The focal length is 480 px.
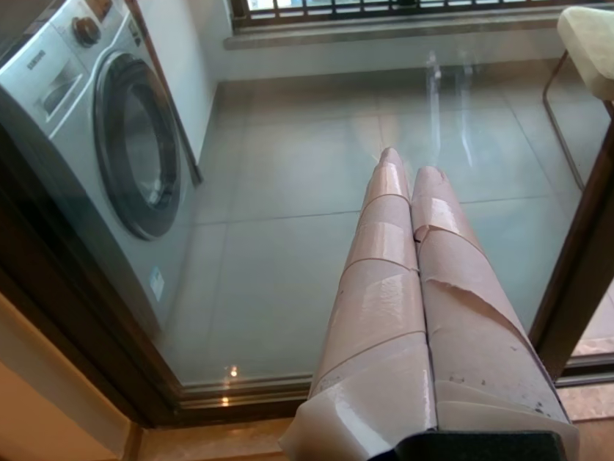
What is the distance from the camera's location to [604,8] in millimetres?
491

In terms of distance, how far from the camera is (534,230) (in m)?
0.74

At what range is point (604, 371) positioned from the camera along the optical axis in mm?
1119

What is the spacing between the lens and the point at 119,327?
2.774 feet

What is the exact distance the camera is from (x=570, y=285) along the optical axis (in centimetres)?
82.0

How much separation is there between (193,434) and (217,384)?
16.1cm

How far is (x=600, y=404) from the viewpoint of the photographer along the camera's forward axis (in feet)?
3.50

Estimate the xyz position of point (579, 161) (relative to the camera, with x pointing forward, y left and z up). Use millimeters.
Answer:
(655, -399, 102)

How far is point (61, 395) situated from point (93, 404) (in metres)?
0.12

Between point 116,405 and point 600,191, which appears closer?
point 600,191

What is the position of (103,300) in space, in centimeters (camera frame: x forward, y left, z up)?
(77.9, 31.2, -10.9)

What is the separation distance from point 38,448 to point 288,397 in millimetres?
489

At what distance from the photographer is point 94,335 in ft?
2.77

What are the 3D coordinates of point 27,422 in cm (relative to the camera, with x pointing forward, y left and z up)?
(90.2, 48.6, -33.7)

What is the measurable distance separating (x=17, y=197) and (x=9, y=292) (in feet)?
0.58

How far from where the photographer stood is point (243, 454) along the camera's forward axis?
111.4 centimetres

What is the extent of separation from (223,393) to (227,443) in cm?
12.0

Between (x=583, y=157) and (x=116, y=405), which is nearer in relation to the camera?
(x=583, y=157)

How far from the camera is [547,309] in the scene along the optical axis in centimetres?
89.6

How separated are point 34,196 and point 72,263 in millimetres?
125
